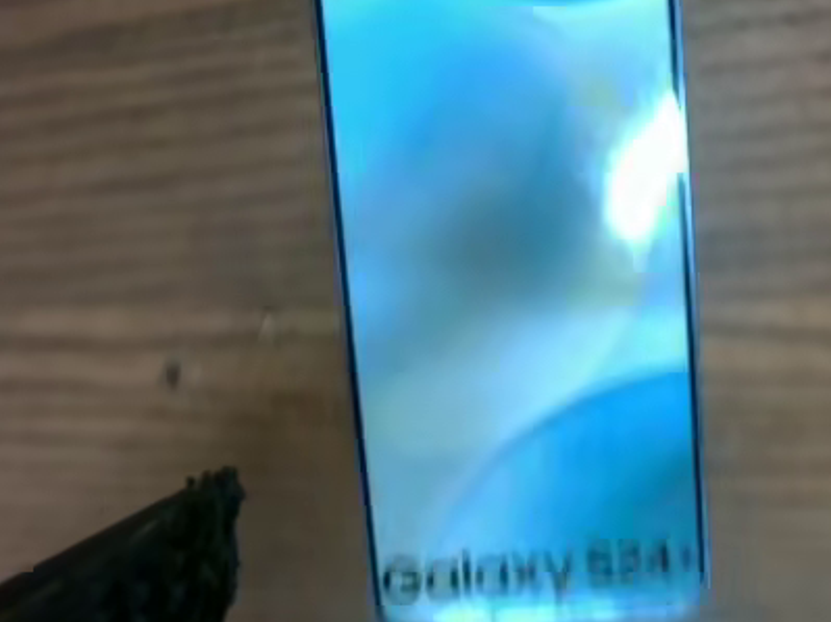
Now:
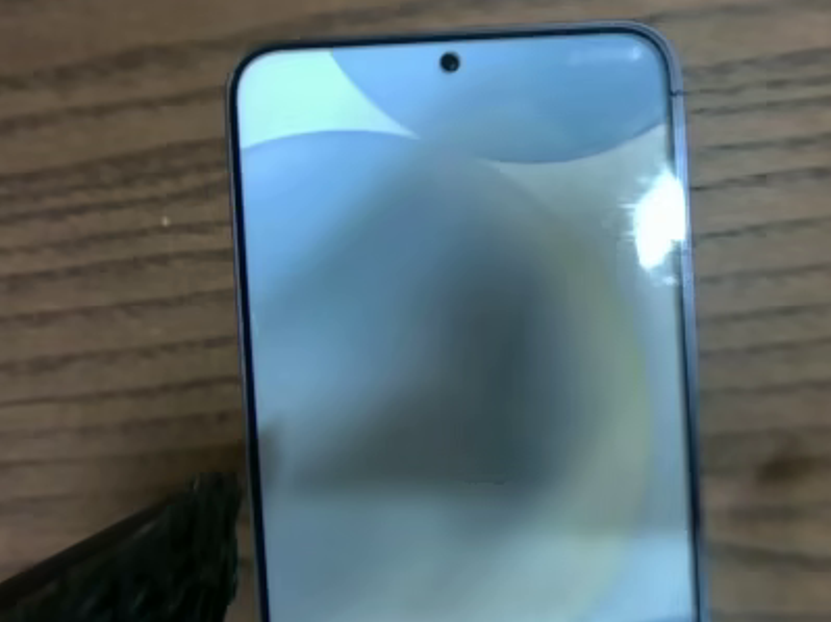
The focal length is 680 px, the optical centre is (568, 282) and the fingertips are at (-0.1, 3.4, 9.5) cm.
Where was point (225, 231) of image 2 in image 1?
[309, 70]
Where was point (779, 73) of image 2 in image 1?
out of view
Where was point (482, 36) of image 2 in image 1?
out of view
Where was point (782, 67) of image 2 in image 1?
out of view
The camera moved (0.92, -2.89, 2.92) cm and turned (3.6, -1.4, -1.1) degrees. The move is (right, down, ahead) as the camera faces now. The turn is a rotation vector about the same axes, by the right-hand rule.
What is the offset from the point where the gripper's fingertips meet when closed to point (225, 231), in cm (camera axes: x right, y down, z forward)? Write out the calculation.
In image 1: (309, 70)
Lens distortion: small
Without the rotation = (309, 70) rotated by (-3.6, 1.4, 1.1) degrees = (336, 113)
Shift in y = 113 − 231 = -118 px
Pixels from centre = 113 − 282 = -169 px
Depth = (focal length × move down − pixels from centre × move ahead) / shift = (680 × (-2.89) − (-169) × 2.92) / (-118) = (-1965.2 − (-493.48)) / (-118) = -1471.72 / (-118) = 12.5 cm
Right of the camera = (x − centre x) × depth / focal length = (225 − 568) × 12.5 / 680 = -6.3 cm
Down from the camera = (y − centre y) × depth / focal length = (231 − 282) × 12.5 / 680 = -0.9 cm
Offset = (right, down, depth) − fingertips = (-6.3, -0.9, 12.5) − (-0.1, 3.4, 9.5) = (-6.2, -4.3, 3.0) cm
Would closing now pinch that exact spot? no
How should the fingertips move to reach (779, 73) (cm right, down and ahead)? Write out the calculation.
In image 1: out of view, so can't triangulate
Depth by eye ≈ 12.3 cm
Right of the camera = (x − centre x) × depth / focal length = (779 − 568) × 12.3 / 680 = 3.8 cm
Down from the camera = (y − centre y) × depth / focal length = (73 − 282) × 12.3 / 680 = -3.8 cm
Offset = (right, down, depth) − fingertips = (3.8, -3.8, 12.3) − (-0.1, 3.4, 9.5) = (3.9, -7.2, 2.8) cm
Would closing now pinch that exact spot? no
